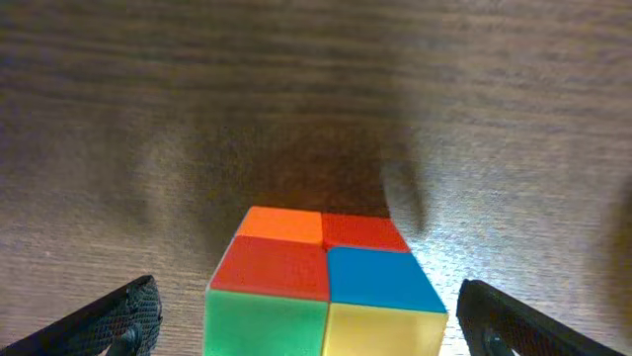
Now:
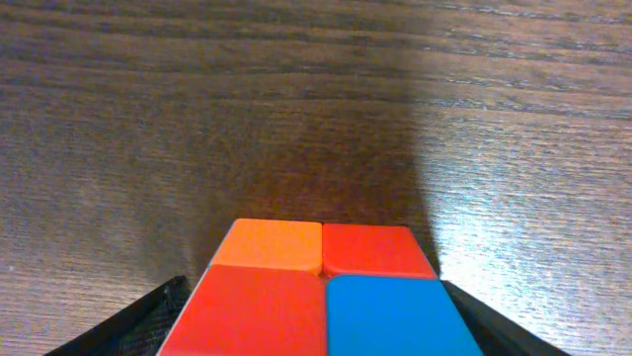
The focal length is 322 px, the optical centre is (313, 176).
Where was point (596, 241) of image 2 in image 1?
[535, 230]
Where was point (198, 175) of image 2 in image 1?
[212, 174]
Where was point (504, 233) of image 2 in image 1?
[461, 223]
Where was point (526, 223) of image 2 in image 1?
[479, 215]
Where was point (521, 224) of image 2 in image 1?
[475, 216]
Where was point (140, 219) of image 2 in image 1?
[162, 210]
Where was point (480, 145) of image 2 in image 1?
[439, 151]
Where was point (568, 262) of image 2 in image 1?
[513, 248]
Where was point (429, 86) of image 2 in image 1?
[398, 104]
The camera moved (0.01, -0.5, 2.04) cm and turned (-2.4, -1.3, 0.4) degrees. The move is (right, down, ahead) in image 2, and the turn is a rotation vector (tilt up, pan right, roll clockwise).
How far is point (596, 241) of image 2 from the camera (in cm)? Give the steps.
Match in image 1: (535, 230)
Lens distortion: small
Without the rotation = (535, 230) rotated by (2.4, 1.3, -0.4) degrees = (545, 215)
Parallax in x = 545 − 596 = -51 px
Pixels from centre = 545 − 313 = 232 px
Depth = (focal length × move right − pixels from centre × move ahead) ÷ parallax = (322 × 0.01 − 232 × 2.04) ÷ (-51) = (3.22 − 473.28) ÷ (-51) = -470.06 ÷ (-51) = 9.2 cm
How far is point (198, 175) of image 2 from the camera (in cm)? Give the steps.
Match in image 1: (212, 174)
Lens distortion: small
Without the rotation = (212, 174) rotated by (2.4, 1.3, -0.4) degrees = (220, 161)
Parallax in x = 220 − 198 = 22 px
Pixels from centre = 220 − 313 = -93 px
Depth = (focal length × move right − pixels from centre × move ahead) ÷ parallax = (322 × 0.01 − (-93) × 2.04) ÷ 22 = (3.22 − (-189.72)) ÷ 22 = 192.94 ÷ 22 = 8.8 cm
